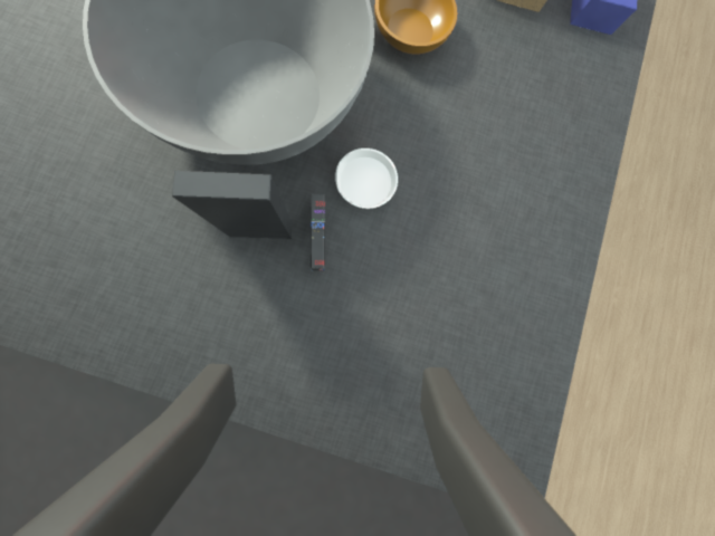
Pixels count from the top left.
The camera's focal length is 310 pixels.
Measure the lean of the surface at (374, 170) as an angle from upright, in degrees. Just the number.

90

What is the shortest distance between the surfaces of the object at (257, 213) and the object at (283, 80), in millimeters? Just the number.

29

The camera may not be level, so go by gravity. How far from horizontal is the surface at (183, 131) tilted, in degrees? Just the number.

55

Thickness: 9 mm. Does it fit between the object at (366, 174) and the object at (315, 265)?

Yes

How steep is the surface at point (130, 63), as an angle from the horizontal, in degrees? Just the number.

65

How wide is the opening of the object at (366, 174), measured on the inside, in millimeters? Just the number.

68

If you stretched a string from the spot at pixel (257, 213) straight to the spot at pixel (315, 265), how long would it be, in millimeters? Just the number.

87

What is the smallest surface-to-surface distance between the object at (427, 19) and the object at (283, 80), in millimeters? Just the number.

51

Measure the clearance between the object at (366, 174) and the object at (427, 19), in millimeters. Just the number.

127

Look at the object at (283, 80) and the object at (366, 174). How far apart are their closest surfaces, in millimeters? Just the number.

34

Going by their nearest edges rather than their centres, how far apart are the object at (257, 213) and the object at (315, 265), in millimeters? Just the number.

23

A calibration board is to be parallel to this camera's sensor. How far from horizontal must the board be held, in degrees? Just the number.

9

